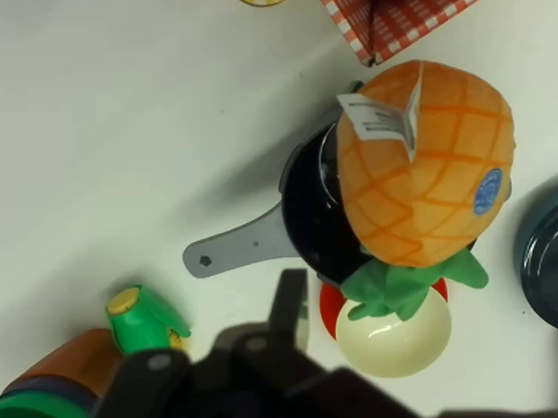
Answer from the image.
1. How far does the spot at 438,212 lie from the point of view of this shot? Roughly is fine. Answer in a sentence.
The depth of the spot at 438,212 is 9 inches.
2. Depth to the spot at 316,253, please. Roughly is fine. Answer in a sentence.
The range from the camera to the spot at 316,253 is 13 inches.
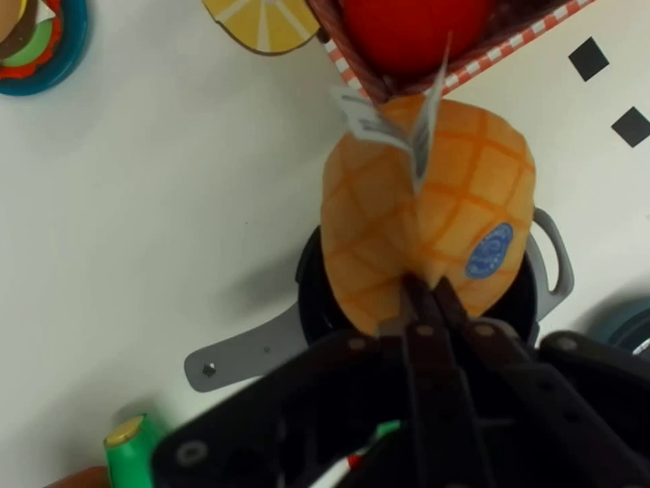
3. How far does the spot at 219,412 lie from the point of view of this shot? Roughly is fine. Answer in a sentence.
The depth of the spot at 219,412 is 4 inches.
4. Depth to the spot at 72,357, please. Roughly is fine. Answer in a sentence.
The range from the camera to the spot at 72,357 is 14 inches.
